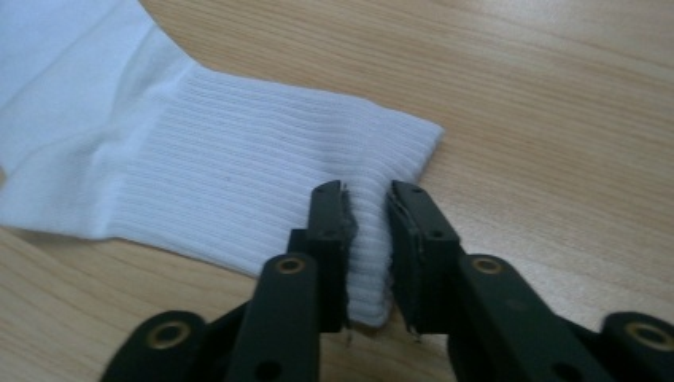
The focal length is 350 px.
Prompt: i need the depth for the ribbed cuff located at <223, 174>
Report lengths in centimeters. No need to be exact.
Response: 11

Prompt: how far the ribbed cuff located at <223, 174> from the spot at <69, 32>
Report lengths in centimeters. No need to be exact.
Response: 12

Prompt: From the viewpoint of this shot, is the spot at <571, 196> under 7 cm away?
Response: nope

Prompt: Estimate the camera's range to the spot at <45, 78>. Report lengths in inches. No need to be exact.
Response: 6

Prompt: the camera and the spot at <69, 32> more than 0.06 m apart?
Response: yep

